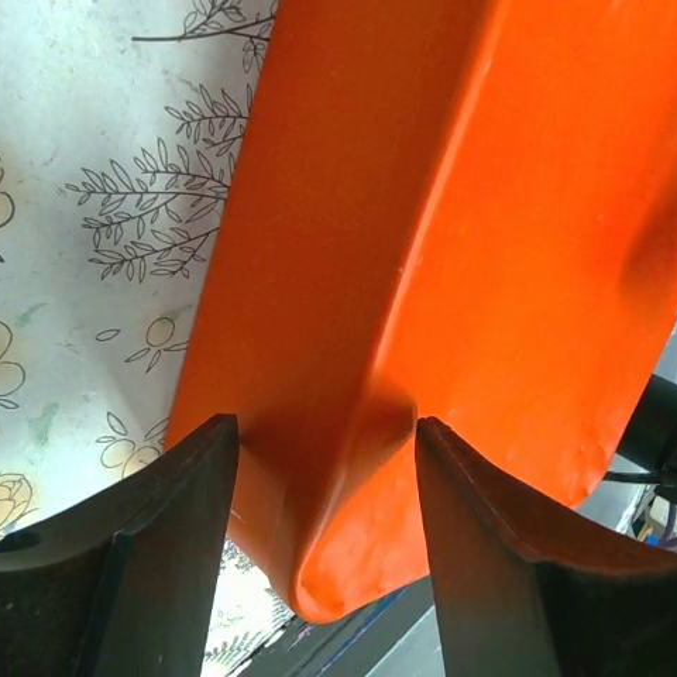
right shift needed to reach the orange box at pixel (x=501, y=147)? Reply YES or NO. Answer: YES
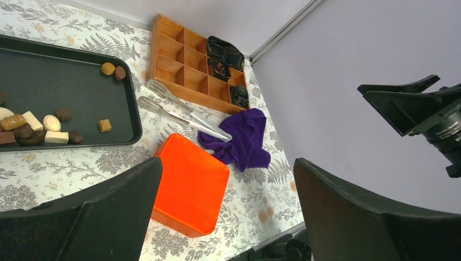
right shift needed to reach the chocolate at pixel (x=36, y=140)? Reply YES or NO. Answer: NO
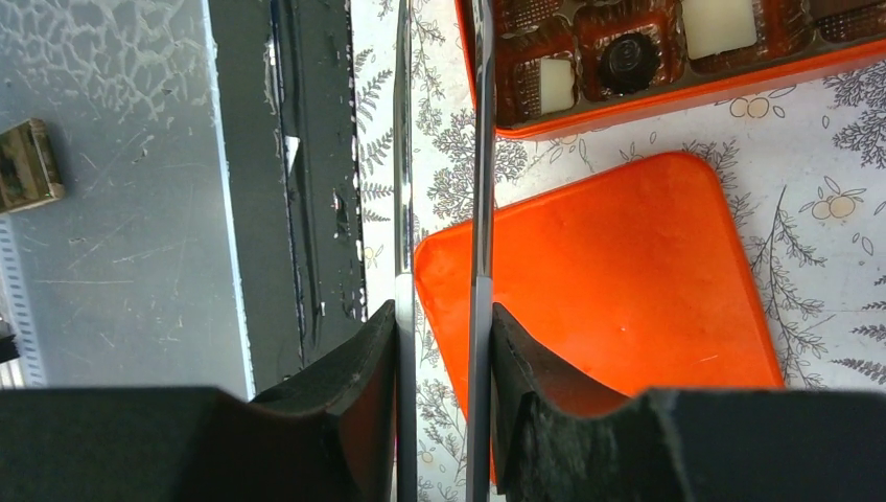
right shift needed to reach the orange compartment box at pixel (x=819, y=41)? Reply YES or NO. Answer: YES
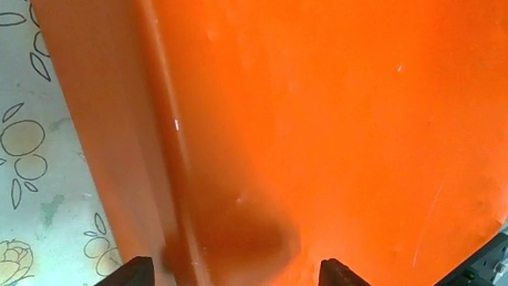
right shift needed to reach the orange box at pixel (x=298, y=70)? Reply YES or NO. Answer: YES
